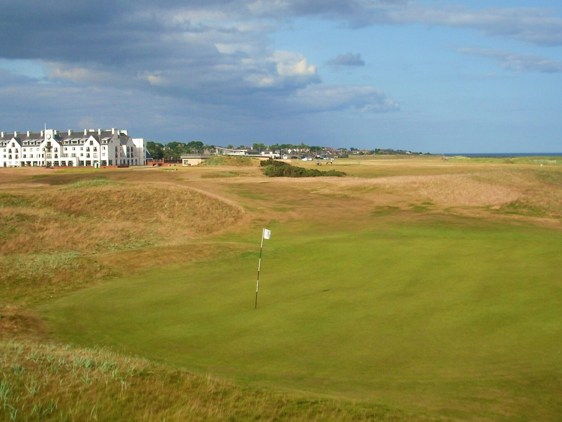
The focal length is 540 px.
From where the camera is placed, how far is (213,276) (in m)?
19.3

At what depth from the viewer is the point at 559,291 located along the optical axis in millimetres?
16377

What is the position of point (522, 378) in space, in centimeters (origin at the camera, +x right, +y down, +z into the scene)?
(451, 312, 1013)

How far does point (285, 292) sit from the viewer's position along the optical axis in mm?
16301

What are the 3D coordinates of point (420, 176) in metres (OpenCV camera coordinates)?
(14.72, -3.64, 57.04)

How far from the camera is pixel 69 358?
8.15 metres

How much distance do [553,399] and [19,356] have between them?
8736 mm

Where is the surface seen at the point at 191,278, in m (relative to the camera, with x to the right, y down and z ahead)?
(-3.16, 2.36, 18.97)

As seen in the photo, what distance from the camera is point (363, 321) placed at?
13.3 meters

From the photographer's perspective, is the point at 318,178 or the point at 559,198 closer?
the point at 559,198

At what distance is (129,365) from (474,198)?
39616 mm

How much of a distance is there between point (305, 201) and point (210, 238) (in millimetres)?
17186

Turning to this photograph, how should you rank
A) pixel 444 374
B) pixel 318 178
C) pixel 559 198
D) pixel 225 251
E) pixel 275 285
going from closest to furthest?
1. pixel 444 374
2. pixel 275 285
3. pixel 225 251
4. pixel 559 198
5. pixel 318 178

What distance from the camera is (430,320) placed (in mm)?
13377

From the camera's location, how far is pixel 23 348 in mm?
8774

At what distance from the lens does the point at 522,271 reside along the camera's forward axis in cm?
1896

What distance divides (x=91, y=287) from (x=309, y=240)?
12804 mm

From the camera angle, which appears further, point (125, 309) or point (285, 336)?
point (125, 309)

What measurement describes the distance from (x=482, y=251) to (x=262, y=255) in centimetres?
943

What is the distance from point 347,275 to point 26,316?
10085 mm

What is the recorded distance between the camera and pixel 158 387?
7456 mm

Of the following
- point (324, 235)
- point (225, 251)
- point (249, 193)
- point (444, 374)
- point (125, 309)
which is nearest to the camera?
point (444, 374)
